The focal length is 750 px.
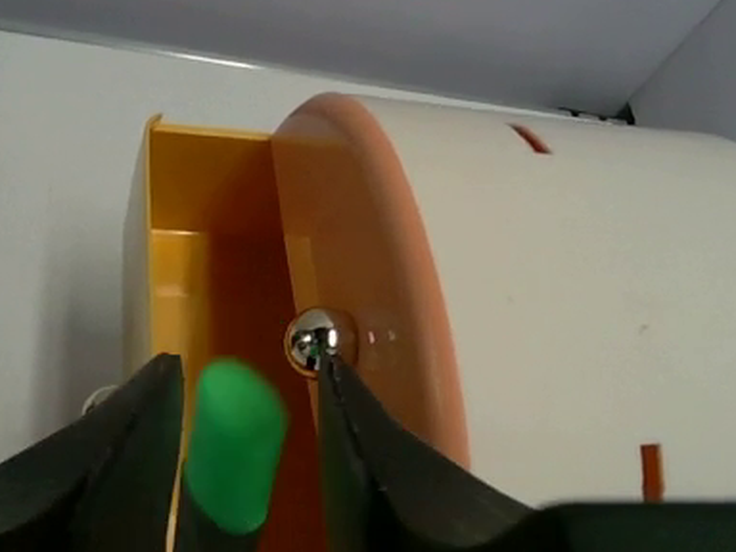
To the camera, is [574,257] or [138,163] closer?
[574,257]

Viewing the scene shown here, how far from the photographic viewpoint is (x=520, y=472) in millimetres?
187

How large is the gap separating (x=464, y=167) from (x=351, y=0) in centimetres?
40.6

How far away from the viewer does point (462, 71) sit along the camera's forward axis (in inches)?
26.32

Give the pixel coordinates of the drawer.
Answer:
[163, 242]

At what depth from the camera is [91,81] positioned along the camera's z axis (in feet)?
1.657

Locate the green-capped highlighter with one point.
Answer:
(225, 508)

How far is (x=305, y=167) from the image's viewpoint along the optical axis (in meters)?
0.263

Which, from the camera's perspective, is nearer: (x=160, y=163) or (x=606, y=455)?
(x=606, y=455)

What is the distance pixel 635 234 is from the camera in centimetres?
23.4

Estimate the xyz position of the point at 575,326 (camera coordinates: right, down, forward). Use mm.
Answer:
(55, 14, 207)

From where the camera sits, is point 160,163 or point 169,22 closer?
point 160,163

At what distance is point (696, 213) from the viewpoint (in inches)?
9.96

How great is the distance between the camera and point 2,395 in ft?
1.250

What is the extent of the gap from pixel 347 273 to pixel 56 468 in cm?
14.8

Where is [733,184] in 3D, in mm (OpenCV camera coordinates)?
(125, -31, 273)

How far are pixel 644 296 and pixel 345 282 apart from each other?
85mm

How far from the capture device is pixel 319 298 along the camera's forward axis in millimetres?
246

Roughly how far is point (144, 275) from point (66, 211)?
0.738 feet
